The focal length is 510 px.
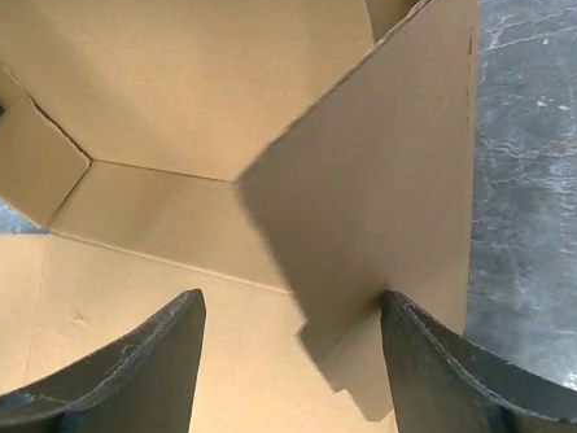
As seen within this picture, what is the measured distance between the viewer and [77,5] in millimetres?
218

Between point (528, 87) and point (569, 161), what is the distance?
0.04 metres

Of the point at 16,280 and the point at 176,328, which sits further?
the point at 16,280

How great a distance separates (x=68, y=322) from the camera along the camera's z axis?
1.093 ft

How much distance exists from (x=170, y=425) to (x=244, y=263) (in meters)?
0.18

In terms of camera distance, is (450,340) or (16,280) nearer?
(450,340)

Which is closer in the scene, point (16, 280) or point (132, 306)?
point (132, 306)

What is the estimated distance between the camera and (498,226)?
0.25 metres

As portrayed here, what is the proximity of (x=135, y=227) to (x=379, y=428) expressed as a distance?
0.626ft

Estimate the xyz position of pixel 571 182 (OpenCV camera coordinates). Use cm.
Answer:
(13.6, -1.6, 24.0)

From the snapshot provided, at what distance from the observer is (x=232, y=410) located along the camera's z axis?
0.28 m

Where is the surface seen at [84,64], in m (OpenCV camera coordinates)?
(-0.101, -0.076, 0.256)

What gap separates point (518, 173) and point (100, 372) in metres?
0.23

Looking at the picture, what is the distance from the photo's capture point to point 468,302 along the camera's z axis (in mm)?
249

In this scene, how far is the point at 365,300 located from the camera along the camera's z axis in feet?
0.48

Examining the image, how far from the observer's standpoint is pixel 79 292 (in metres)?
0.33

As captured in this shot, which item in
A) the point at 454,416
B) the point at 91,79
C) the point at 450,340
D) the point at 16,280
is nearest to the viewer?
the point at 454,416

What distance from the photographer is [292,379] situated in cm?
27.0

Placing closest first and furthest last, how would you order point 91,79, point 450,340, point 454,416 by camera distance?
point 454,416 → point 450,340 → point 91,79

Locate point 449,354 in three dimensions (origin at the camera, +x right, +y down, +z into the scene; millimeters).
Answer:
(30, 26, 94)

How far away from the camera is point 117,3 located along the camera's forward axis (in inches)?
8.11

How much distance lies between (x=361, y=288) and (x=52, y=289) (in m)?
0.27

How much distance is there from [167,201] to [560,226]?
223 mm
